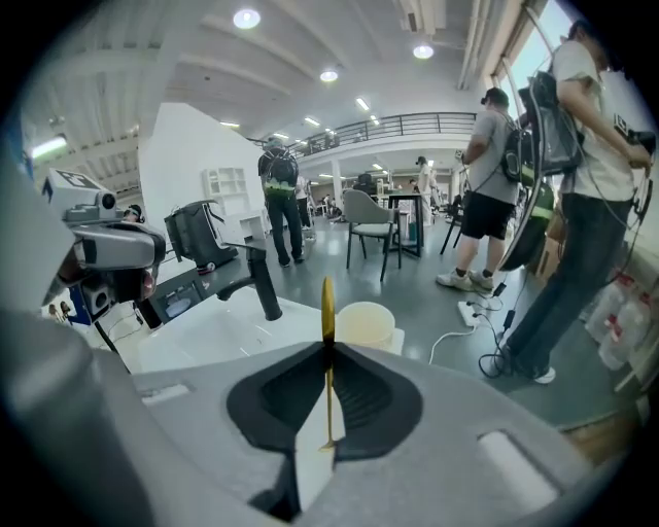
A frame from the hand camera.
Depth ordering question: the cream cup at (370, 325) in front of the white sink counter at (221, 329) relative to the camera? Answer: Yes
